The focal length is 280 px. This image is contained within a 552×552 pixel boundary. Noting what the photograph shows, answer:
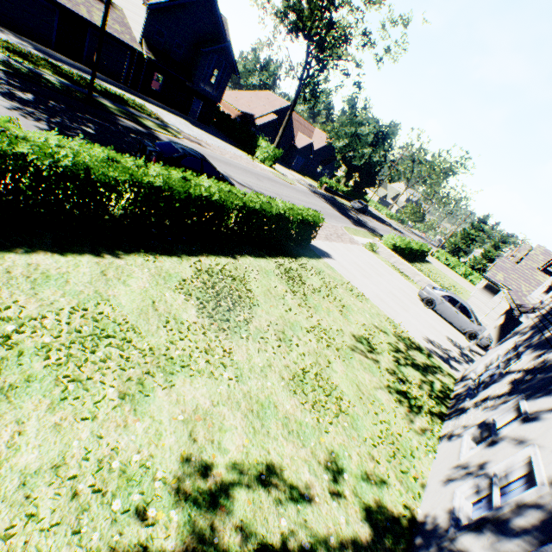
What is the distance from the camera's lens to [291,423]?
546cm

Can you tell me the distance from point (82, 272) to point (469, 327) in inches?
765

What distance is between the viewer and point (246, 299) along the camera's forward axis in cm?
812

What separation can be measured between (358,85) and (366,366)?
2869 centimetres

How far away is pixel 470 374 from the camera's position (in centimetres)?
1012

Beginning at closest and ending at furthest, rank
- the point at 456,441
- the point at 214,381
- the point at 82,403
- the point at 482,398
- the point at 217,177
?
the point at 82,403 < the point at 214,381 < the point at 456,441 < the point at 482,398 < the point at 217,177

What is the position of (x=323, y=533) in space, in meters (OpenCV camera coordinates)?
(0.72, 3.88, 4.16)

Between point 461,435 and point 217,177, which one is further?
point 217,177

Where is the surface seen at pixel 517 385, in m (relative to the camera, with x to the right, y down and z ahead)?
(5.60, 2.53, 6.39)

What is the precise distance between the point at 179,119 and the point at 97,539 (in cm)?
3265

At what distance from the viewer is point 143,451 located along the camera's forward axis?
3.82m

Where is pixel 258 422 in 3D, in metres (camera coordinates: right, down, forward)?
(-0.33, 2.70, 5.09)

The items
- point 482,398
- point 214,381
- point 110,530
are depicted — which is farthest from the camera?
point 482,398

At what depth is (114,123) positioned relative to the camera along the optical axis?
15.5 metres

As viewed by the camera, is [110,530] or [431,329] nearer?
[110,530]

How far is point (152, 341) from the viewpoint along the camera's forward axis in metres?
5.32

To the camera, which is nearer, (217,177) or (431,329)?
(217,177)

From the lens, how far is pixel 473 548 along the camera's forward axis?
140 inches

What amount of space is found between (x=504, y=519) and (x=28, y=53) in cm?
3005

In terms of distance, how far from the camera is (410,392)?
8.71 meters

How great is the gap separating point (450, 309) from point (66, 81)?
1092 inches

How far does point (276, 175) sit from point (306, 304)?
80.1 ft

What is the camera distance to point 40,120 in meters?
10.8
